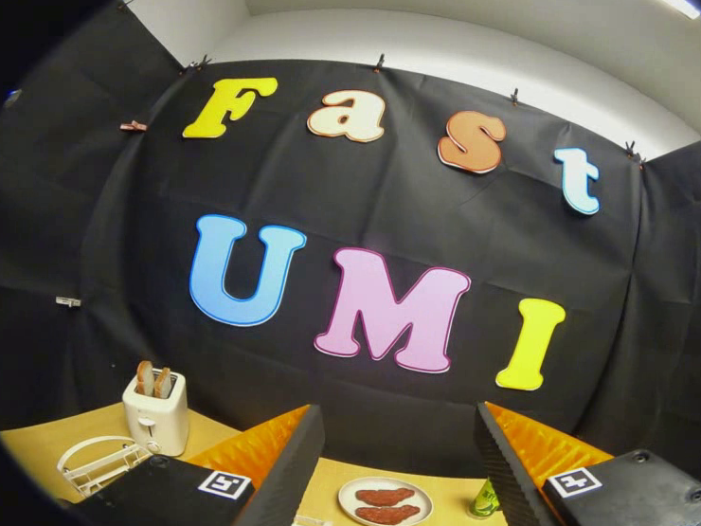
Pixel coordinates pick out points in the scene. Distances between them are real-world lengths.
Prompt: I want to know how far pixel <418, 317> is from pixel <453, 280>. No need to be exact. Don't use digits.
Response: Fourteen centimetres

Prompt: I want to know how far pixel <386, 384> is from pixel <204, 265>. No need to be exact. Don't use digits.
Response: Sixty centimetres

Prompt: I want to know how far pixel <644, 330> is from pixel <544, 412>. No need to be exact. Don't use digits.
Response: Forty-four centimetres

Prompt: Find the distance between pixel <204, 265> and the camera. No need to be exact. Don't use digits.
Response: Seventy-nine centimetres

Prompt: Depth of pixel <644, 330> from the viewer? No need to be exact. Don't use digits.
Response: Fifty-nine centimetres

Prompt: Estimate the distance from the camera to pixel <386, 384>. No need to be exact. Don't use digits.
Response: Seventy-three centimetres

